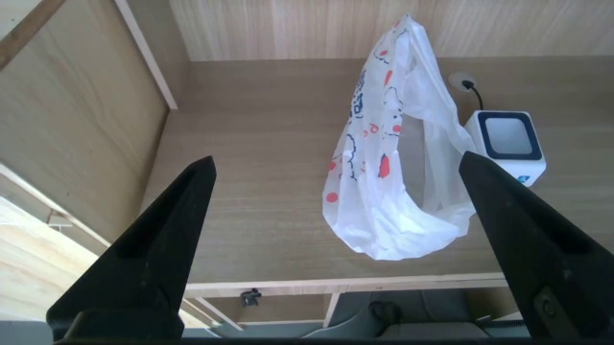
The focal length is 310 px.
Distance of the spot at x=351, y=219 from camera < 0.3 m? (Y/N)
N.
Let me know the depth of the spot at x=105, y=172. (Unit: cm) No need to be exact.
Approx. 44 cm.
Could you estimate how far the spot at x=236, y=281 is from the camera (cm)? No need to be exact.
Approx. 43 cm.
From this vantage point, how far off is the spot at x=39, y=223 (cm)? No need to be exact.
Approx. 36 cm.
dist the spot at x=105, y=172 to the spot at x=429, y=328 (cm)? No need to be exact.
Approx. 105 cm.
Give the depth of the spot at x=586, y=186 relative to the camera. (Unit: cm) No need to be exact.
Approx. 52 cm.
